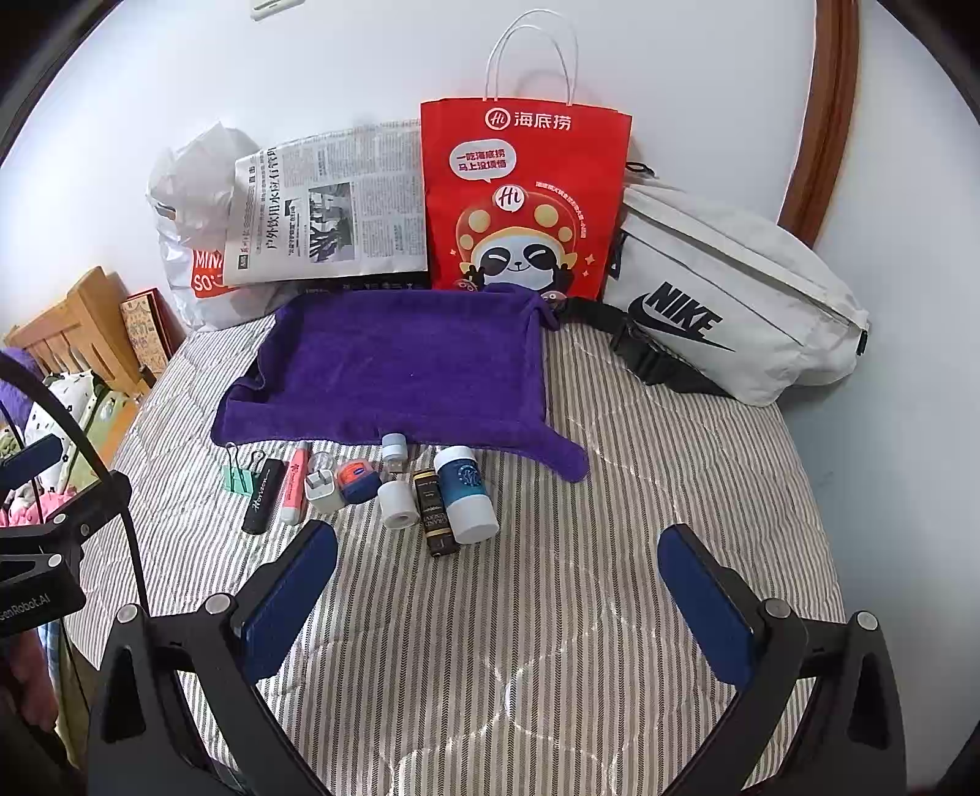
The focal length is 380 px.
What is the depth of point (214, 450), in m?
0.34
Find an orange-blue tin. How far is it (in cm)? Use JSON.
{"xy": [357, 479], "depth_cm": 30.3}
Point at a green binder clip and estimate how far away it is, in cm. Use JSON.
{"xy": [237, 478], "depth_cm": 30.7}
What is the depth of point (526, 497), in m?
0.32
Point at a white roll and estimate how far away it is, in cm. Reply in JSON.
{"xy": [399, 504], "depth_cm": 28.5}
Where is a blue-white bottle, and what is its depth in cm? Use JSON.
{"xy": [467, 495], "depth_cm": 28.4}
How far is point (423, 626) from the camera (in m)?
0.25
